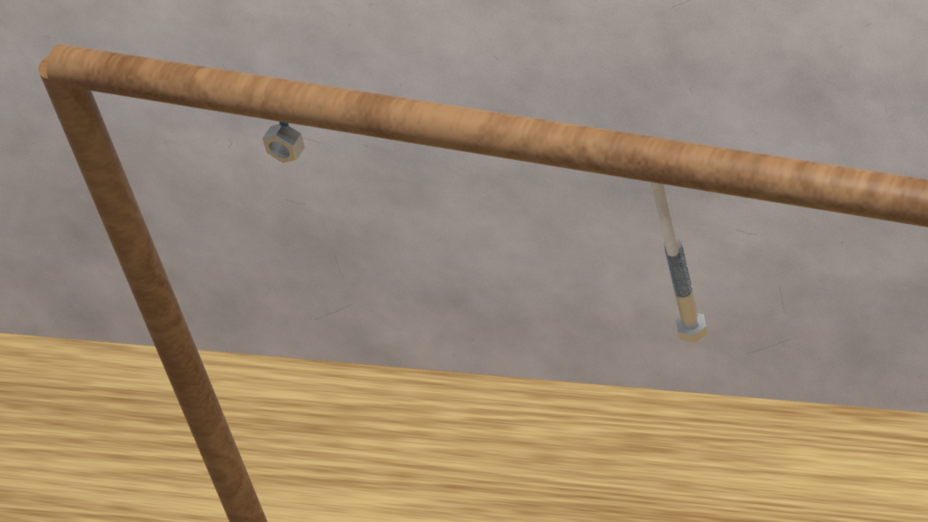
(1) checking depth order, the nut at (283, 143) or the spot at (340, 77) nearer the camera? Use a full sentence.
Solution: The nut at (283, 143) and the spot at (340, 77) differ in depth, and the closer of them is the nut at (283, 143).
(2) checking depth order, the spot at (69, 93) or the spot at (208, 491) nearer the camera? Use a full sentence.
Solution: The spot at (69, 93) and the spot at (208, 491) differ in depth, and the closer of them is the spot at (69, 93).
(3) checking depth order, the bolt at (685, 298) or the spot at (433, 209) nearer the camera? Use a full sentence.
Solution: The bolt at (685, 298) and the spot at (433, 209) differ in depth, and the closer of them is the bolt at (685, 298).
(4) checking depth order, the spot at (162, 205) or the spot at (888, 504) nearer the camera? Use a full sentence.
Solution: The spot at (162, 205) and the spot at (888, 504) differ in depth, and the closer of them is the spot at (888, 504).
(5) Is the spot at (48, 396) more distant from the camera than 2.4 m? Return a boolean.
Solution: False
